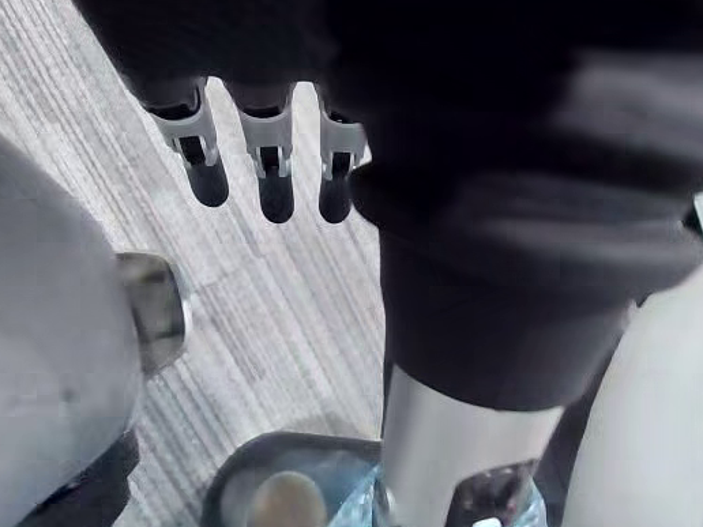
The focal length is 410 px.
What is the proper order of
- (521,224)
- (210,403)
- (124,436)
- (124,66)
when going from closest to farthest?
1. (521,224)
2. (124,66)
3. (124,436)
4. (210,403)

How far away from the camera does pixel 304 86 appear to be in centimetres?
54.0

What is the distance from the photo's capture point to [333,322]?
20.10 inches

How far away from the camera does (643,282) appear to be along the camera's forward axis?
0.060m

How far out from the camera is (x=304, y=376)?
477 mm

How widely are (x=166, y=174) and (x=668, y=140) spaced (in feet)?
1.475

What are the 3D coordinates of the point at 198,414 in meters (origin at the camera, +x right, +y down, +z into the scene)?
(-0.154, 0.151, 0.409)

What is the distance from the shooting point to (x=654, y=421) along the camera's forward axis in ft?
1.556

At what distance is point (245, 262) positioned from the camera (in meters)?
0.462

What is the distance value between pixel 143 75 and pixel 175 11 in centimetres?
2.3

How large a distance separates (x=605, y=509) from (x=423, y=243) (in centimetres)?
56.7

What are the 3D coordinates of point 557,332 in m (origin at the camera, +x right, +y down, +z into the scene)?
(0.031, 0.011, 0.062)

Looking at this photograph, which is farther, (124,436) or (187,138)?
(124,436)

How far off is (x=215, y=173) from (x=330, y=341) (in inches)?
15.05

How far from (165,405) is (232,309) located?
0.367 ft

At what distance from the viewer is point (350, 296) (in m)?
0.532

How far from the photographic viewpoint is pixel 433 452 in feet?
0.267

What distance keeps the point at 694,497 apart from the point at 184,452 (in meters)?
0.508

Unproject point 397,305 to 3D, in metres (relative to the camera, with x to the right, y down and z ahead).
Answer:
(0.008, 0.007, 0.073)

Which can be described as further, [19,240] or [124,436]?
[124,436]

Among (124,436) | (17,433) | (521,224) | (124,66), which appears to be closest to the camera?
(521,224)

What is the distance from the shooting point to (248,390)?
0.440m

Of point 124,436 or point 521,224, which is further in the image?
point 124,436
